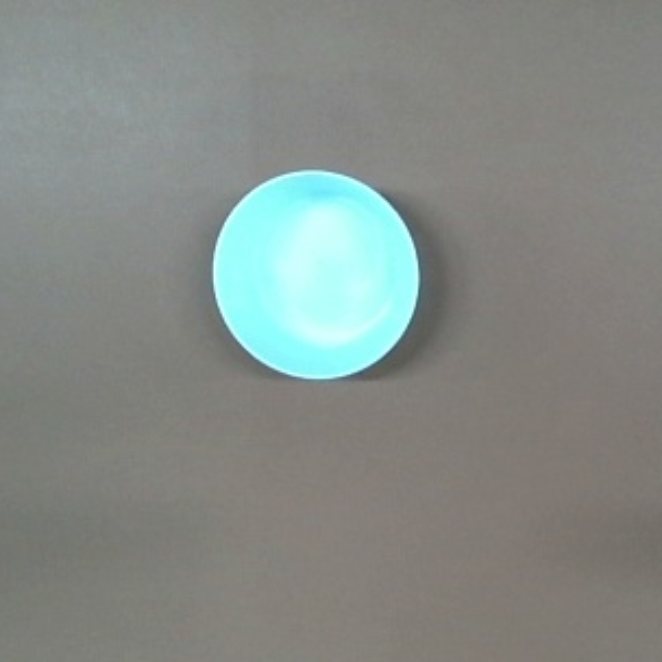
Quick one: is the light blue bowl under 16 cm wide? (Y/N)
Y
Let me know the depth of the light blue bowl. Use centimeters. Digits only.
52.6
